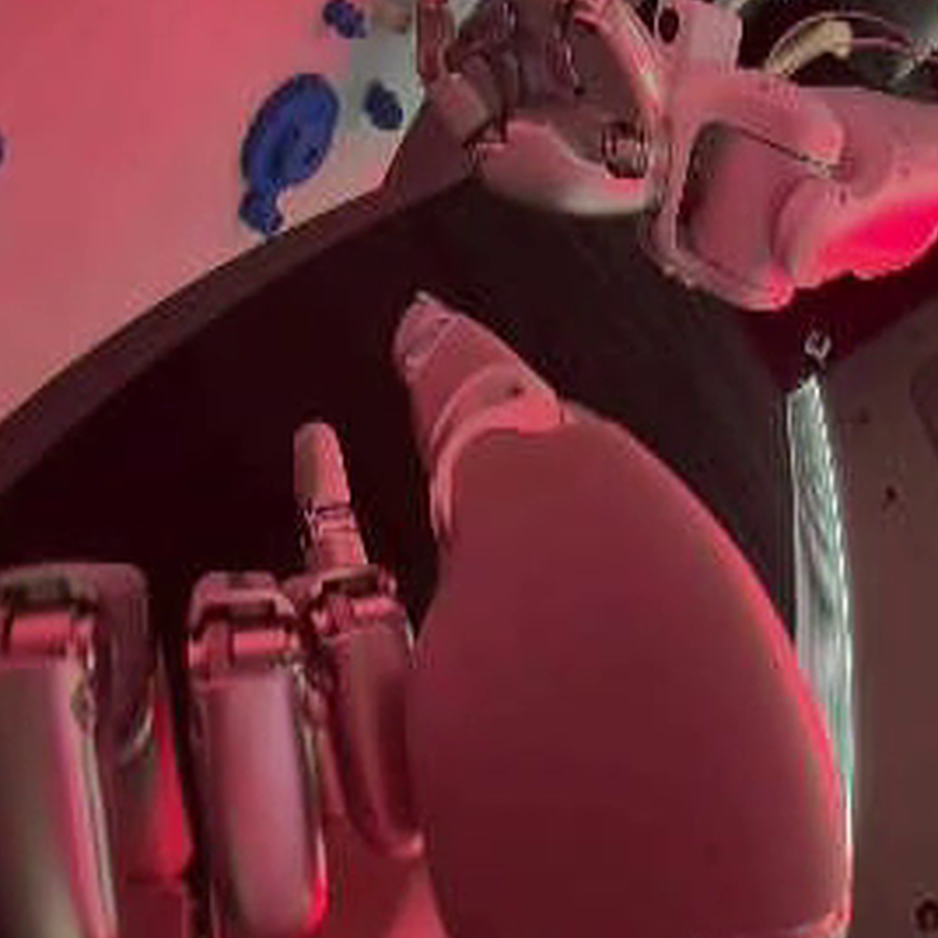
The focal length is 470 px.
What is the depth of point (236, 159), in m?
0.20
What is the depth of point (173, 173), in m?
0.17
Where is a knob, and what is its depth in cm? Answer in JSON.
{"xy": [288, 141], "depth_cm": 20.7}
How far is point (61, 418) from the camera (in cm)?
23.3
